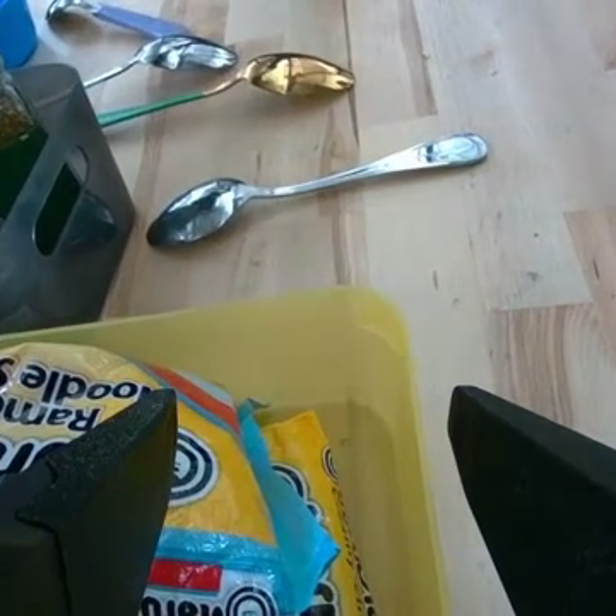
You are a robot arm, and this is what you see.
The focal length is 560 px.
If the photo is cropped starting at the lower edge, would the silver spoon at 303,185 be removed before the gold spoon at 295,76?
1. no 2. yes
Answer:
2. yes
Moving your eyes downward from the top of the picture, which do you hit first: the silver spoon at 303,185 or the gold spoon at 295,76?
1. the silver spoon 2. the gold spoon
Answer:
2. the gold spoon
